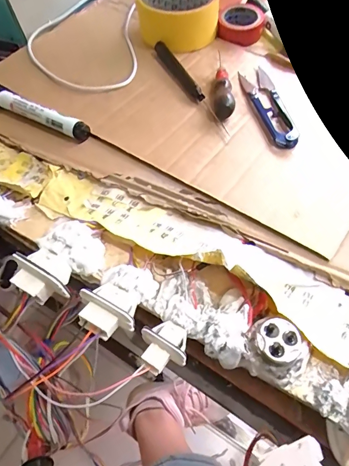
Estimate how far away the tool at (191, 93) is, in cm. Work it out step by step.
Opposite edges: (155, 45), (229, 135)
Real span across the line of sight ≈ 11.6 cm
Span in the image = √((229 − 155)² + (135 − 45)²) = 117 px
Focal length ≈ 350 px
Distance from the camera = focal length × real span ÷ span in the image = 350 × 11.6 ÷ 117 = 34.7 cm
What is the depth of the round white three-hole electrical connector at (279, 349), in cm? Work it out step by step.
Opposite edges: (261, 319), (301, 374)
Real span across the line of sight ≈ 4.1 cm
Span in the image = √((301 − 261)² + (374 − 319)²) = 68 px
Distance from the camera = focal length × real span ÷ span in the image = 350 × 4.1 ÷ 68 = 21.1 cm
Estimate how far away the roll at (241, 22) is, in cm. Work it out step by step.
Opposite edges: (217, 24), (265, 24)
Real span across the line of sight ≈ 5.3 cm
Span in the image = 265 − 217 = 48 px
Distance from the camera = focal length × real span ÷ span in the image = 350 × 5.3 ÷ 48 = 38.6 cm
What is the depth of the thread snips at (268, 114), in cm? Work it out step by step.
Opposite edges: (239, 72), (284, 149)
Real span across the line of sight ≈ 8.5 cm
Span in the image = √((284 − 239)² + (149 − 72)²) = 89 px
Distance from the camera = focal length × real span ÷ span in the image = 350 × 8.5 ÷ 89 = 33.4 cm
